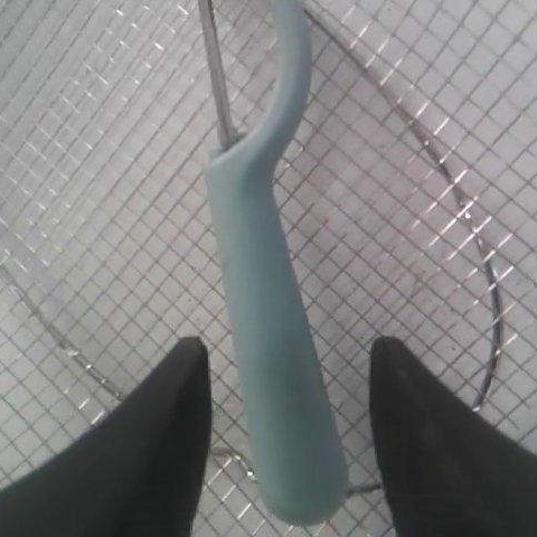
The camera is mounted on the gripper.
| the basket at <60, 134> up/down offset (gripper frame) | 45mm up |
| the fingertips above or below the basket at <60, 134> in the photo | below |
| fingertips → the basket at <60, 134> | 117mm |
